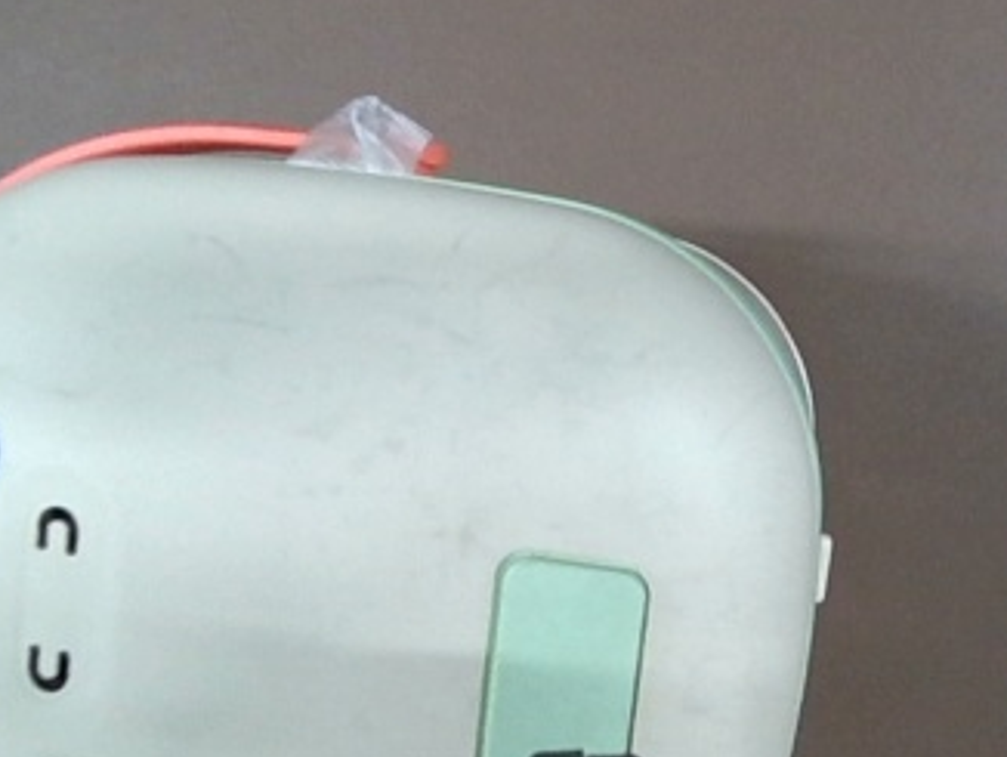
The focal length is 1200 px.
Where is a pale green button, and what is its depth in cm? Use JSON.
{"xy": [566, 650], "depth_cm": 20.1}
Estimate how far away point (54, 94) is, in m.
0.402
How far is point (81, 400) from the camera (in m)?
0.207
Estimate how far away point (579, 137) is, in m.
0.378
